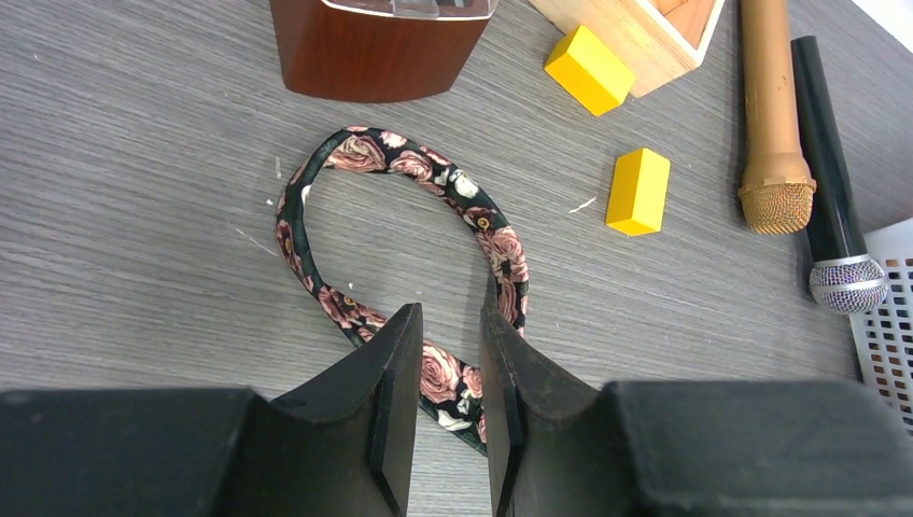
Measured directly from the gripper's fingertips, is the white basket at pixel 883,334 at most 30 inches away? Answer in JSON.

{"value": true}

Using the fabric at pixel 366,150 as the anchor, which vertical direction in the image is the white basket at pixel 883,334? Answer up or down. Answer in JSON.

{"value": "down"}

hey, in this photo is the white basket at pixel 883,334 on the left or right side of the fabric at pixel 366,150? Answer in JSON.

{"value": "right"}

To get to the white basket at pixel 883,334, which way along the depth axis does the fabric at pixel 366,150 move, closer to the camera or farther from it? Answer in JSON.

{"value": "farther"}

